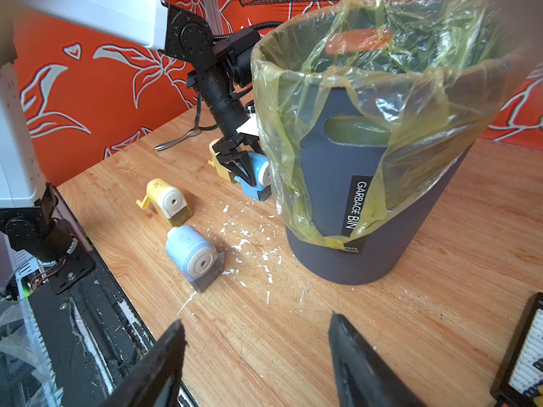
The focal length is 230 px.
The spot at pixel <27, 44> vs the blue pencil sharpener located at <258, 172>: is the first one farther from the camera?
Yes.
What distance separates the spot at pixel <173, 299> from the camera (millimetres)? No need to be exact. Just the number.
365
Depth to the spot at pixel <389, 59>, please. Measure in millimetres. No need to be exact. Just the number.
302
Which is farther away in this picture, the spot at pixel <18, 126> or the spot at pixel <147, 373>?
spot at pixel <18, 126>
What distance is the spot at pixel <262, 315> from the camera at (millimetres)? No need to be exact. Just the number.
337
From this vantage point, how far off is the spot at pixel <428, 347> (millimetres)? No need to be exact. Just the number.
298
Measure how far the spot at pixel <173, 299> and the blue pencil sharpener located at <258, 172> are from each other. Measure in millimetres. No need to be exact. Just the number.
249
